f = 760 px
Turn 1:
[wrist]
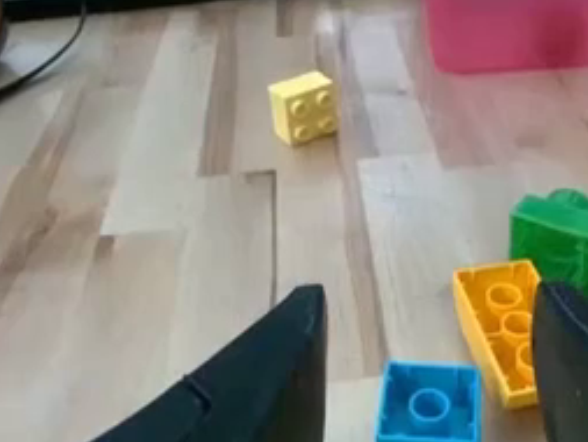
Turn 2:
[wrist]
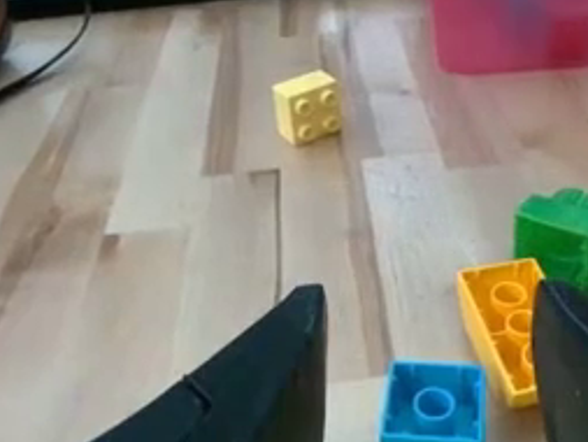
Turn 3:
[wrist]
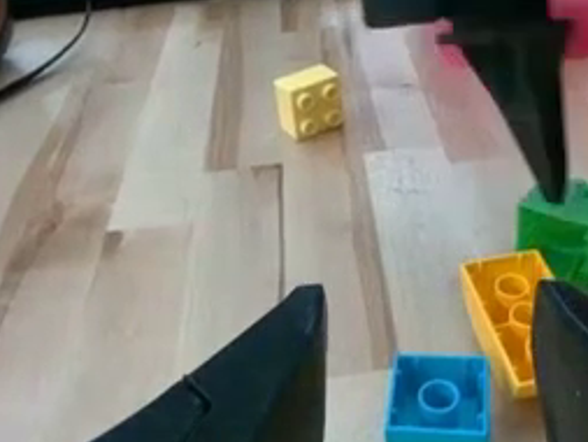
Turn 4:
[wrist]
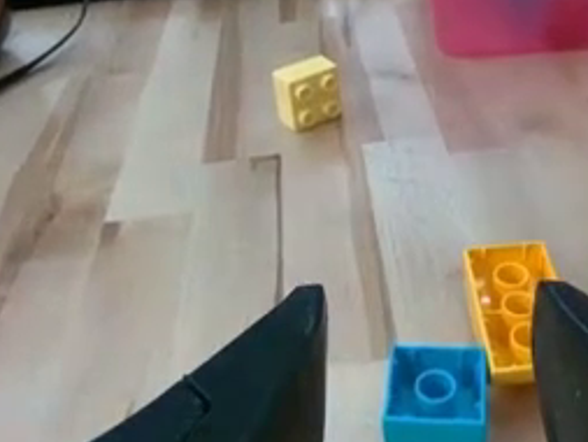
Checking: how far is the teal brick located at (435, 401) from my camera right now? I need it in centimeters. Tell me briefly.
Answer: Approximately 23.6 centimetres.
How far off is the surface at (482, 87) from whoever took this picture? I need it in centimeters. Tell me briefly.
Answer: I'd say 43.9 centimetres.
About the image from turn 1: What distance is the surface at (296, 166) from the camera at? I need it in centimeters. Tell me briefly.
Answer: That's 40.7 centimetres.
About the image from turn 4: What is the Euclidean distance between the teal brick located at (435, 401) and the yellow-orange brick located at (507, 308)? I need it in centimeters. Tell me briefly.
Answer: Around 4.9 centimetres.
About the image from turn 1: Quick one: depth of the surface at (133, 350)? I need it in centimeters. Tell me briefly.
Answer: Looks like 30.9 centimetres.
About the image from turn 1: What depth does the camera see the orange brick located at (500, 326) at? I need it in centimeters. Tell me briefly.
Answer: Roughly 26.4 centimetres from the viewpoint.
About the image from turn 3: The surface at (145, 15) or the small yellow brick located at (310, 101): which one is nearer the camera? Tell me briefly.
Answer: The small yellow brick located at (310, 101) is nearer the lens.
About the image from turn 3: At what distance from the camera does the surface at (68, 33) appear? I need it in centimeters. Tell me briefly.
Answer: It's about 59.3 centimetres away.
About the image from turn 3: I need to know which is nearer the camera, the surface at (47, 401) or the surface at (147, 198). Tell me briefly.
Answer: The closer one is the surface at (47, 401).
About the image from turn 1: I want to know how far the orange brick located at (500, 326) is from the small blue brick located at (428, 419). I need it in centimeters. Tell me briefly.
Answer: Close to 5.1 centimetres.
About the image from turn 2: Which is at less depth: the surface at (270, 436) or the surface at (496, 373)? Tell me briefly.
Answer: Going with the surface at (270, 436).
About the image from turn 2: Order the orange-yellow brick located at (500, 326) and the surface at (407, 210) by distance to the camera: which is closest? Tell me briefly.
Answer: That's the orange-yellow brick located at (500, 326).
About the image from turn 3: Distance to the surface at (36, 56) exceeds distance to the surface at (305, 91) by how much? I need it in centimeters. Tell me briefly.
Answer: 15.2 centimetres behind.
